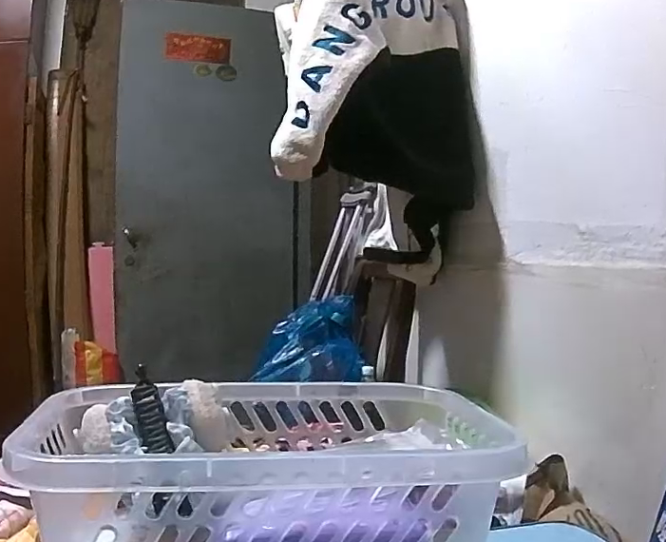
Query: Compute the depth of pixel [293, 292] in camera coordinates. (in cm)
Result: It's roughly 298 centimeters from the lens.
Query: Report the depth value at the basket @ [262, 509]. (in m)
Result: Its depth is about 0.33 meters.
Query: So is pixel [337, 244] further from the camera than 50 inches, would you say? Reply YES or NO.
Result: YES
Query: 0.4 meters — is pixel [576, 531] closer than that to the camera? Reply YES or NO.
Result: NO
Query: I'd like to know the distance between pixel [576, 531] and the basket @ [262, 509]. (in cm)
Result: 35 centimeters
